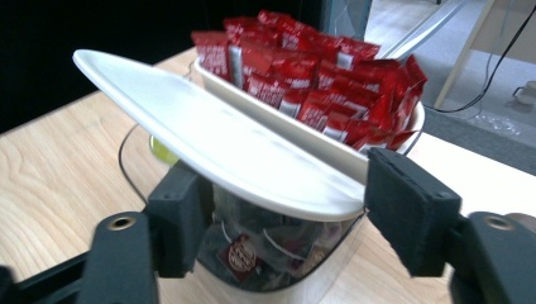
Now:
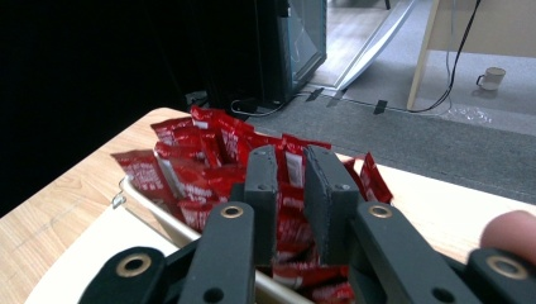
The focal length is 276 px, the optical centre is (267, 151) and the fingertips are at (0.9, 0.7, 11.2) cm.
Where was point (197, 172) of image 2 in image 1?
[264, 55]
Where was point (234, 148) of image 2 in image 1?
[293, 48]
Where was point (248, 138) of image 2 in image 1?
[309, 39]
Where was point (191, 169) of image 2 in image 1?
[258, 52]
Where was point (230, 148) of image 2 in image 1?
[289, 49]
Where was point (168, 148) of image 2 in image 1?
[239, 36]
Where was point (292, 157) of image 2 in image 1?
[343, 57]
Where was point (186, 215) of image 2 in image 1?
[251, 88]
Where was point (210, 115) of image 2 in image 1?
[276, 19]
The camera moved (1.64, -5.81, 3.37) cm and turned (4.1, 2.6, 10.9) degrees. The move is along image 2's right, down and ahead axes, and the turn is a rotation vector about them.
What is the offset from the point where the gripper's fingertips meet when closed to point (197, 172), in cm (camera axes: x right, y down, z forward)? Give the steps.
In image 1: (264, 55)
Lens distortion: small
Without the rotation = (264, 55) rotated by (-4.1, -2.6, -10.9) degrees = (236, 80)
Disparity in y = 80 - 172 = -92 px
Pixels from centre = 80 - 151 = -71 px
Depth = (focal length × move down - pixels from centre × move ahead) / disparity = (276 × (-5.81) - (-71) × 3.37) / (-92) = (-1603.56 - (-239.27)) / (-92) = -1364.29 / (-92) = 14.8 cm
Right of the camera = (x - centre x) × depth / focal length = (197 - 267) × 14.8 / 276 = -3.8 cm
Down from the camera = (y - centre y) × depth / focal length = (172 - 151) × 14.8 / 276 = 1.1 cm
Offset = (right, down, depth) - fingertips = (-3.8, 1.1, 14.8) - (0.9, 0.7, 11.2) = (-4.7, 0.4, 3.6) cm
Between the fingers? no
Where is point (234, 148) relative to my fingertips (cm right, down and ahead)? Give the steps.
In image 1: (293, 48)
Lens distortion: small
Without the rotation = (293, 48) rotated by (-4.1, -2.6, -10.9) degrees = (262, 68)
Disparity in y = 68 - 148 = -80 px
Pixels from centre = 68 - 151 = -83 px
Depth = (focal length × move down - pixels from centre × move ahead) / disparity = (276 × (-5.81) - (-83) × 3.37) / (-80) = (-1603.56 - (-279.71)) / (-80) = -1323.85 / (-80) = 16.5 cm
Right of the camera = (x - centre x) × depth / focal length = (234 - 267) × 16.5 / 276 = -2.0 cm
Down from the camera = (y - centre y) × depth / focal length = (148 - 151) × 16.5 / 276 = -0.2 cm
Offset = (right, down, depth) - fingertips = (-2.0, -0.2, 16.5) - (0.9, 0.7, 11.2) = (-2.9, -0.9, 5.3) cm
Between the fingers? no
